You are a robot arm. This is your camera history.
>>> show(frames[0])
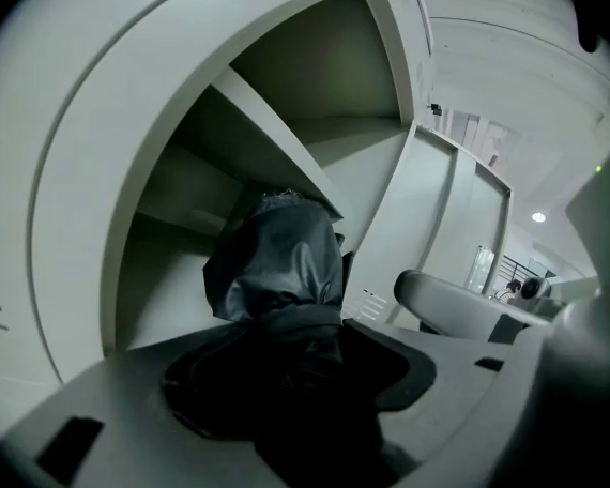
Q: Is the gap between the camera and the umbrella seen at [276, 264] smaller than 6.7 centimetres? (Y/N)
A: N
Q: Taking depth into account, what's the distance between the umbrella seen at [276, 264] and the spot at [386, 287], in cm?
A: 20.9 centimetres
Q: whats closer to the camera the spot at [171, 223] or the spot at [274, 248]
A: The spot at [274, 248]
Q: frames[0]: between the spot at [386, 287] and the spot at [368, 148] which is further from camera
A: The spot at [368, 148]
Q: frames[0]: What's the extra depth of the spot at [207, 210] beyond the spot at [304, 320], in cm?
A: 32.3 centimetres
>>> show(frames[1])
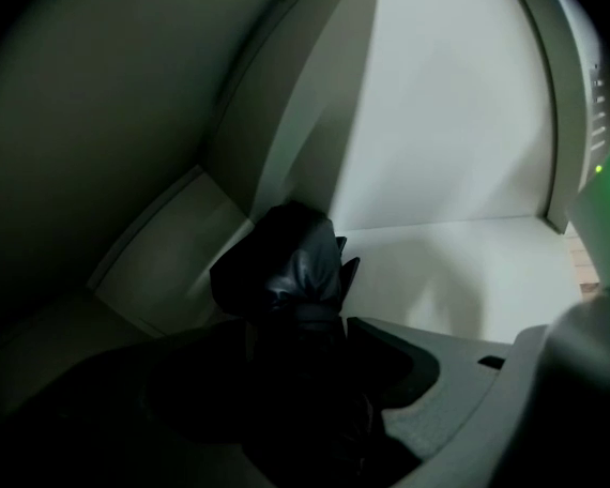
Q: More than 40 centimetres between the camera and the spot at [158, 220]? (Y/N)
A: N
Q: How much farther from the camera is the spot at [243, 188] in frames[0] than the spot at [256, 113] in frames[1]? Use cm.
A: 34.7 centimetres
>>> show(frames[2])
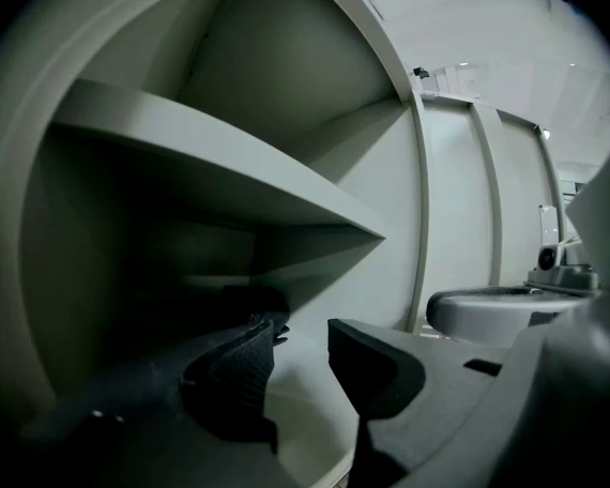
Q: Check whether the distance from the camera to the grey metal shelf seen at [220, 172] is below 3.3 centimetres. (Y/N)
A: N
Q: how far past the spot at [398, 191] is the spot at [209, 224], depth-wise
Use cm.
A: 15.8 centimetres
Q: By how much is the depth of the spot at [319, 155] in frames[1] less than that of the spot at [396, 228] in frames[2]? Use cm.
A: 6.1 centimetres
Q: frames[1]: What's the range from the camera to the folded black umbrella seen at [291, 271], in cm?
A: 8.3 centimetres
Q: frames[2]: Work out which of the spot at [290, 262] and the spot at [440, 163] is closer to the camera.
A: The spot at [440, 163]
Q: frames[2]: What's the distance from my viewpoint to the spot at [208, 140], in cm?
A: 5.1 centimetres
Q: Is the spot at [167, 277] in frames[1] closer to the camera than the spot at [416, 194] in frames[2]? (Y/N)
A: N
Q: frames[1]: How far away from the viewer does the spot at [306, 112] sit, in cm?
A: 11.0 centimetres
